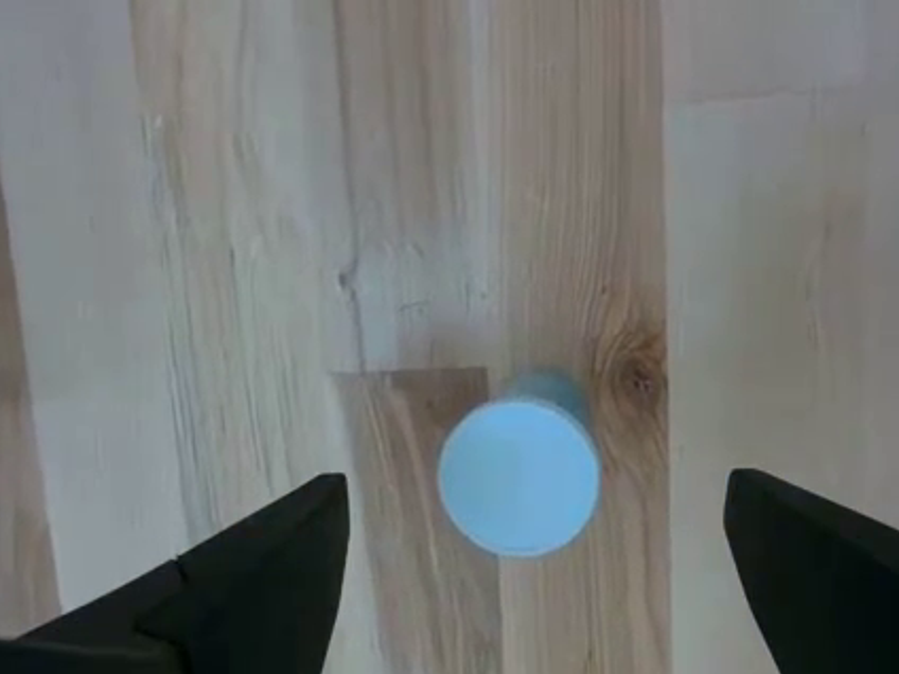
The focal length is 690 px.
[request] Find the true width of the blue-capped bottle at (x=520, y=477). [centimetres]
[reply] 2.6 centimetres
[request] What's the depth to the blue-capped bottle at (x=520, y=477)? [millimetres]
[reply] 111 millimetres
